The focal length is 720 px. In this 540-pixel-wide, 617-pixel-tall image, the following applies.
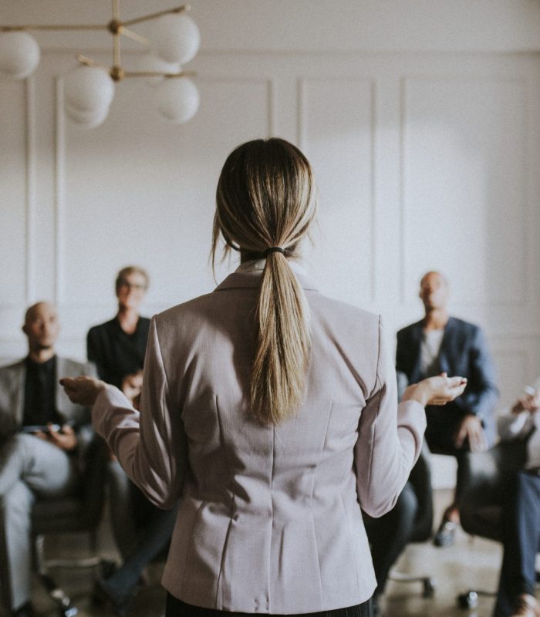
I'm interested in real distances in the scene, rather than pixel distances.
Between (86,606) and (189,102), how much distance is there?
2.43 metres

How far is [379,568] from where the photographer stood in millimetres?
3080

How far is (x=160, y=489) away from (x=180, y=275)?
435 centimetres

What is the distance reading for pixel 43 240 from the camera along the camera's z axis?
17.9 ft

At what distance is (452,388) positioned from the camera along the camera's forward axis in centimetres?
141

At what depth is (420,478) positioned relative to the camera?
321 centimetres

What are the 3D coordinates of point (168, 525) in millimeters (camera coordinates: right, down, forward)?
(-440, 942, 3113)

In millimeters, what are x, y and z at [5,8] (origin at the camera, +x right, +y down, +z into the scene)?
(-1956, -2218, 5297)

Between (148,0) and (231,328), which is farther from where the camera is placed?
(148,0)

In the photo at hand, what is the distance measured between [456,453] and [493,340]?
189cm

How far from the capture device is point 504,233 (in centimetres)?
562

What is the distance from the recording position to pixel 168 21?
10.0 feet

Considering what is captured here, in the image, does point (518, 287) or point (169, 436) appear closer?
point (169, 436)

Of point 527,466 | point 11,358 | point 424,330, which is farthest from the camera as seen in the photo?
point 11,358

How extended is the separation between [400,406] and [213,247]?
1.66 feet

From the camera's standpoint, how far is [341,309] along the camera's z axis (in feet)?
3.75

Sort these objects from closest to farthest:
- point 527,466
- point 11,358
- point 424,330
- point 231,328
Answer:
1. point 231,328
2. point 527,466
3. point 424,330
4. point 11,358

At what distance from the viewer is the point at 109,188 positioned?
545 centimetres

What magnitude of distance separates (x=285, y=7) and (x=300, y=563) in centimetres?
508

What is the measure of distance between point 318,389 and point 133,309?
3400 mm

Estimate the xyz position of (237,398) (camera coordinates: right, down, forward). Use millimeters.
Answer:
(-49, 138, 1104)

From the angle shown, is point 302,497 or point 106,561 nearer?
point 302,497

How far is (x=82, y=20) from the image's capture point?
536 cm
